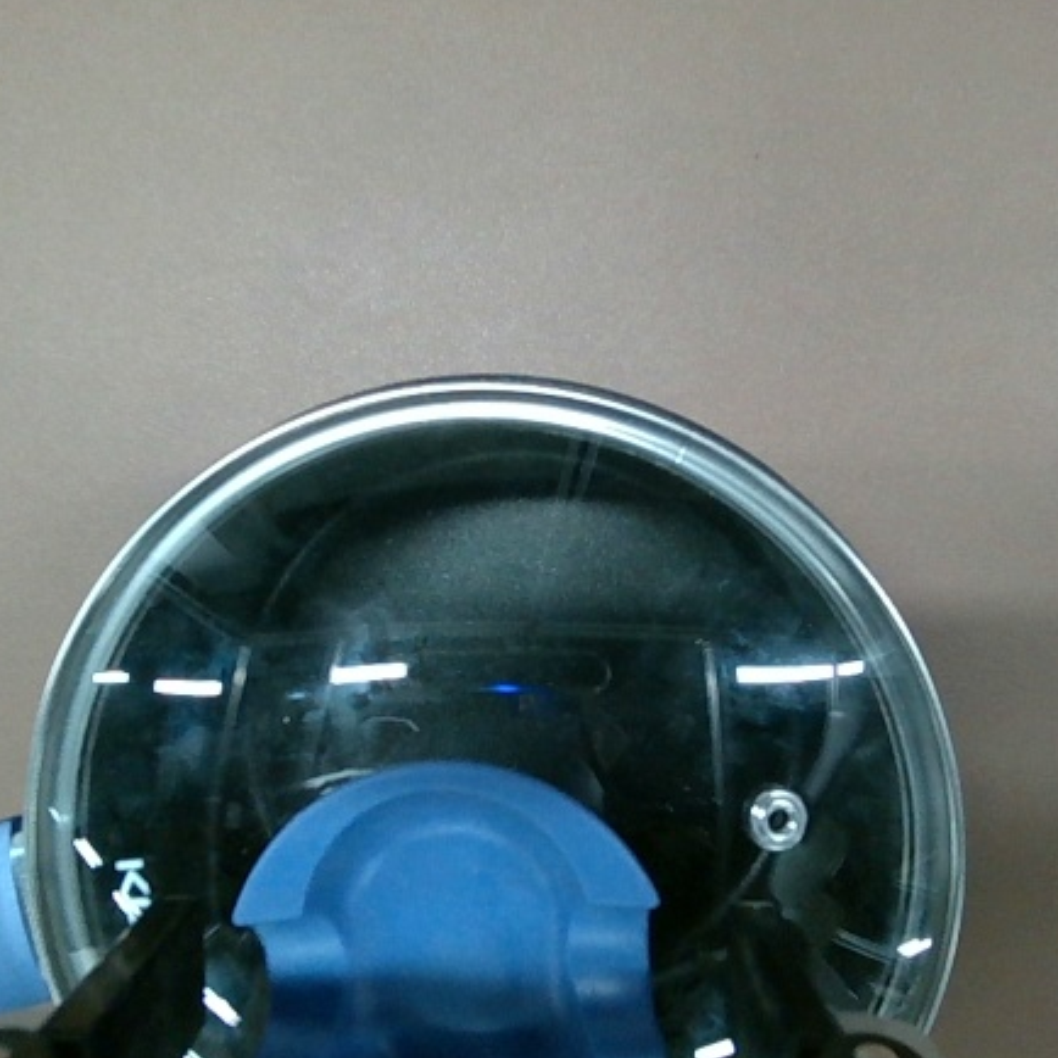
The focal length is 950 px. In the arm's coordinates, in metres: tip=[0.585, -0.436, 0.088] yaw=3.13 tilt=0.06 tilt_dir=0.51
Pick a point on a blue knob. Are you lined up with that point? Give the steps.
Blue knob: pixel (447, 925)
Going straight down, the gripper lands at: (467, 926)
Gap right in the image ≈ 0.002 m
Gap up in the image ≈ 0.017 m
Image right, in the arm's axes = (cos(yaw), sin(yaw)) = (cos(3.13), sin(3.13)) = (-1.000, 0.012)
Image up, in the arm's axes = (-sin(yaw), cos(yaw)) = (-0.012, -1.000)
Move = gap right × image right + gap up × image up = 0.002 × (-1.000, 0.012) + 0.017 × (-0.012, -1.000) = (-0.002, -0.017) m
Target = tip + move = (0.585, -0.436) + (-0.002, -0.017) = (0.583, -0.453) m
Length of the move = √((-0.002)² + (-0.017)²) = 0.017 m
Lined up (within 0.02 m)? 0.017 < 0.02, so yes
